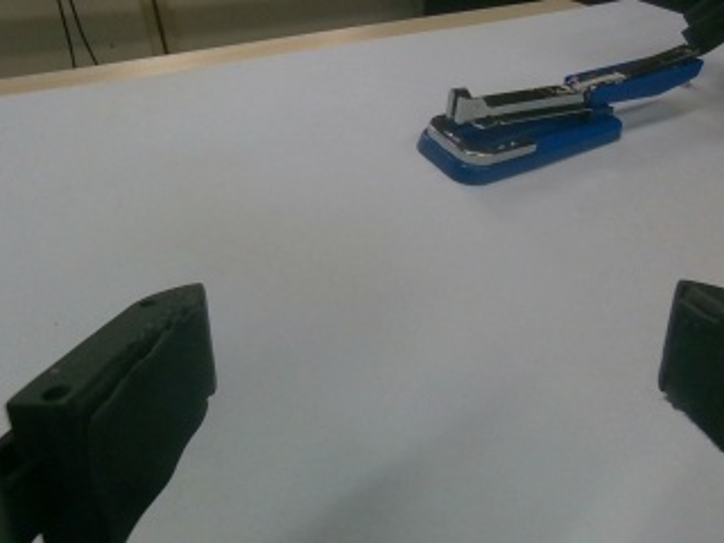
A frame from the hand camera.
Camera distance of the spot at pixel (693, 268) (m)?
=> 0.223 m or so.
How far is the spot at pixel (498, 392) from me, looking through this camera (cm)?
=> The depth is 17.2 cm.
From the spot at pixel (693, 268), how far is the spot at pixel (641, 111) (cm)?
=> About 17.4 cm.
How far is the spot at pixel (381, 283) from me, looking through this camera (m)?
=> The camera is 0.211 m from the spot at pixel (381, 283).
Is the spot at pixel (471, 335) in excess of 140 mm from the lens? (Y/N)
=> Y.
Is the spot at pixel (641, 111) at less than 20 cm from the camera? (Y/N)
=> N.
